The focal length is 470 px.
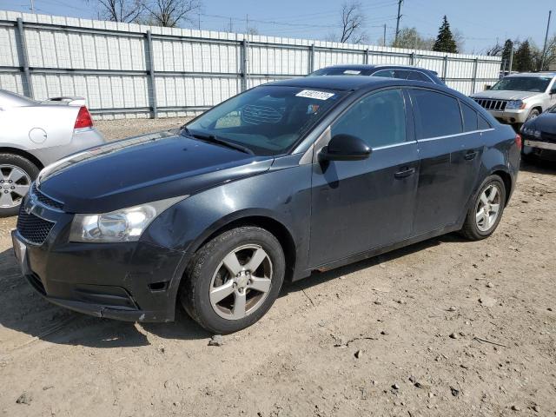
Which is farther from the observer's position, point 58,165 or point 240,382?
point 58,165

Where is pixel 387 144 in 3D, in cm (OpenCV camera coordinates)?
(86, -50, 372)

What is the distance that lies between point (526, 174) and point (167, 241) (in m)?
8.04

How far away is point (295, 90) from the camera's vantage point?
3.95m

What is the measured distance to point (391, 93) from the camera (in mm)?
3854

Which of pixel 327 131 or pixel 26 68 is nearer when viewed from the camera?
pixel 327 131

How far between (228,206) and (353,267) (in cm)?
178

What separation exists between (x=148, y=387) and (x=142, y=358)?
0.29 m

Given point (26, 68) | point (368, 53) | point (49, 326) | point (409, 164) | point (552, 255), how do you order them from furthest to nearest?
point (368, 53)
point (26, 68)
point (552, 255)
point (409, 164)
point (49, 326)

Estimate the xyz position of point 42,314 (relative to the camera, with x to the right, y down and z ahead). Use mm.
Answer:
(-1635, 732, 3270)

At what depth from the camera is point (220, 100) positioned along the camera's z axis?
647 inches

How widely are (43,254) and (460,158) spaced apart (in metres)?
3.46

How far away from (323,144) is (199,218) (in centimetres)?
110

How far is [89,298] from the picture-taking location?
272 cm

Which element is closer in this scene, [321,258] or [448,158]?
[321,258]

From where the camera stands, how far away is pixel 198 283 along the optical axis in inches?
111

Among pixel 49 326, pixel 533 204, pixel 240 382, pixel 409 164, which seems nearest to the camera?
pixel 240 382

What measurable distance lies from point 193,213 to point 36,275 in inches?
42.7

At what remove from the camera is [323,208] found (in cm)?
331

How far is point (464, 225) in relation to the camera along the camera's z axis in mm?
4734

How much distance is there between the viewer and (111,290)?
8.87 feet

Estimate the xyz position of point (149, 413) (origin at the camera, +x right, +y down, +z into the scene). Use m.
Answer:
(-0.65, 1.03, 2.38)

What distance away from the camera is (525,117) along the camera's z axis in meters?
11.9
